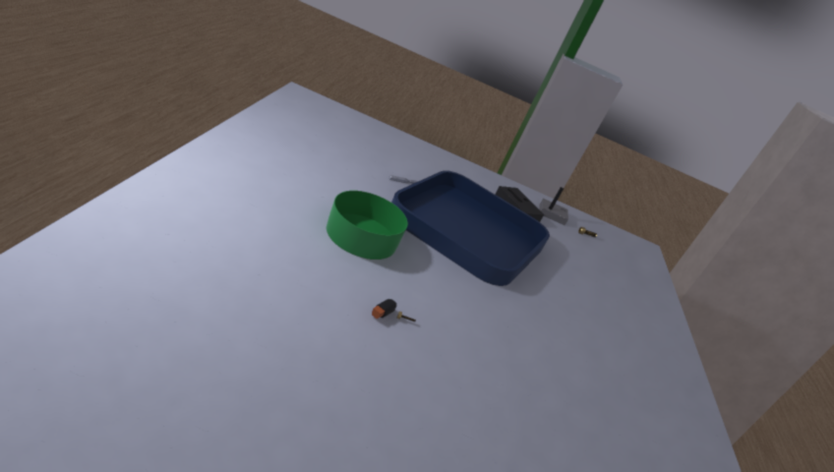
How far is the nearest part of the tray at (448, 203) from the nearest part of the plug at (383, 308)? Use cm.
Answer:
22.9cm
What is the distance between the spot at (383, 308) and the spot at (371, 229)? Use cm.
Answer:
24.0cm
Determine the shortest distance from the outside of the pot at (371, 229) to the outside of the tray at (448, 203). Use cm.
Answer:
3.9cm
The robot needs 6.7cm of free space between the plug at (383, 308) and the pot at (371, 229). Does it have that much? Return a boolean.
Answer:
true
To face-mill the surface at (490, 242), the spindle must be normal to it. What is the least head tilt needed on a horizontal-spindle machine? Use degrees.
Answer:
90 degrees
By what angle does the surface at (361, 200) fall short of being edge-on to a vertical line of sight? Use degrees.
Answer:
1 degree
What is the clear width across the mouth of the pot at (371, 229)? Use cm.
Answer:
13.6cm
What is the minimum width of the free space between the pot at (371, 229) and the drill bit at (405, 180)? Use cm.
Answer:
19.9cm
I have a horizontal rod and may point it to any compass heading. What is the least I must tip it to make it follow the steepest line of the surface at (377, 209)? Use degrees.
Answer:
88 degrees
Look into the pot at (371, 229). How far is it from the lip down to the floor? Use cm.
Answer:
5.1cm
